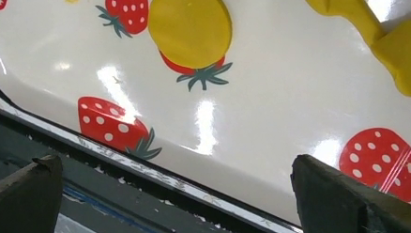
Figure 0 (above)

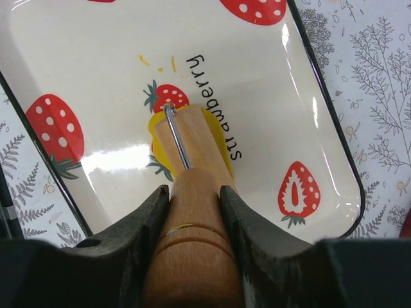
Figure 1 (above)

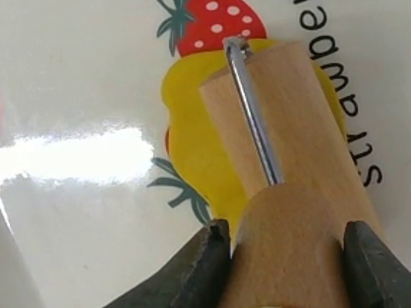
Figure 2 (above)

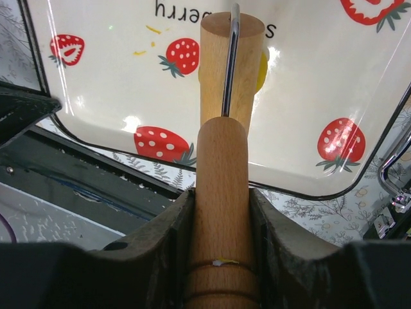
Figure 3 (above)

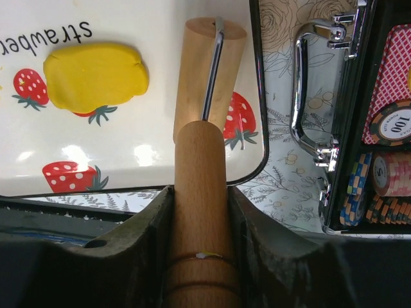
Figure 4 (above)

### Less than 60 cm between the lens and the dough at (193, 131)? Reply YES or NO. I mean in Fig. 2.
YES

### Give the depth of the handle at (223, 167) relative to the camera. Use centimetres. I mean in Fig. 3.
13.2 cm

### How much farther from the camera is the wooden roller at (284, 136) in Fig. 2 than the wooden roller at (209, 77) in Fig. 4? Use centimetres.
3.8 cm

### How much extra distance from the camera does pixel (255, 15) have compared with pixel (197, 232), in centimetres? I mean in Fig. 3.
11.6 cm

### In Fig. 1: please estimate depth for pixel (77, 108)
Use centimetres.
25.6 cm

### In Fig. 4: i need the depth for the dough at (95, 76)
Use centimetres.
22.6 cm

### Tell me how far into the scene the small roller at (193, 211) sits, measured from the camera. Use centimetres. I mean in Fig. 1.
11.2 cm

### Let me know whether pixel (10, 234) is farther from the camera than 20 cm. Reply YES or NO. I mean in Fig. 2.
YES

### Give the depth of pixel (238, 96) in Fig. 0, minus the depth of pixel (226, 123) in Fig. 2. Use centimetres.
3.7 cm

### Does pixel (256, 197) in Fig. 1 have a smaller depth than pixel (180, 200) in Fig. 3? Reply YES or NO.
NO

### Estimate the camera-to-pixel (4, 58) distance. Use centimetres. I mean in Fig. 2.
24.7 cm

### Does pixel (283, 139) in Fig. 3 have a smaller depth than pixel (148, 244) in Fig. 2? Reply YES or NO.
NO

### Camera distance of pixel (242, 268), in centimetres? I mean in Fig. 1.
8.7 cm

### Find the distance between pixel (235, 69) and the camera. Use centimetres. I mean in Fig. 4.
18.1 cm

